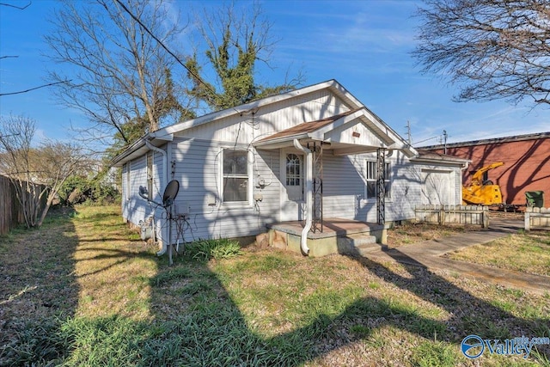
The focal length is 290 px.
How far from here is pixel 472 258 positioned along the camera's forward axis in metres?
6.17

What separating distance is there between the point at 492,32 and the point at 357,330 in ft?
36.2

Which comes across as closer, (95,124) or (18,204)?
(18,204)

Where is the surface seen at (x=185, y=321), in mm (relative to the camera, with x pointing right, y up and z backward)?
(-1045, -1610, -3381)

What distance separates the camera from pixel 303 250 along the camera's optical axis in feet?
20.9

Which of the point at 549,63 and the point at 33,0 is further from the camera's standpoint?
the point at 549,63

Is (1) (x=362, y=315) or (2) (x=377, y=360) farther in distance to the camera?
(1) (x=362, y=315)

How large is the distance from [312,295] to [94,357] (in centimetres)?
270

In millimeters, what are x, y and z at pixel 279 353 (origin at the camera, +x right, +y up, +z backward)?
(45, -1634, -2789)

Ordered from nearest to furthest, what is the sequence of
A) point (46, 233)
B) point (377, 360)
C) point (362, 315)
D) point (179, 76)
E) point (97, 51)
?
point (377, 360) < point (362, 315) < point (46, 233) < point (97, 51) < point (179, 76)

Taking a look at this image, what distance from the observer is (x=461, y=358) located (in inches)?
108

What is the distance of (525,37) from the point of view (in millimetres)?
8812

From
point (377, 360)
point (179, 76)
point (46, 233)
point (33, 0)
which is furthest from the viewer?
point (179, 76)

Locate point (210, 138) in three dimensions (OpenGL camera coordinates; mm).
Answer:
(-1520, 1061, -6898)

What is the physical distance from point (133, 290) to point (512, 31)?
40.5 ft

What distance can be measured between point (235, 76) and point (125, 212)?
11429 mm

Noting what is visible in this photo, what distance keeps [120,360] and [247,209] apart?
16.2 feet

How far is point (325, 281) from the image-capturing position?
15.8 feet

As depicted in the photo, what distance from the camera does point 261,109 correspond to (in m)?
7.76

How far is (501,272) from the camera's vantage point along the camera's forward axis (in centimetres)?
513

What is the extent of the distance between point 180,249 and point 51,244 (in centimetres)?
423

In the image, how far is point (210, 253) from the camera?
20.8ft

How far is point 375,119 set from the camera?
739 cm
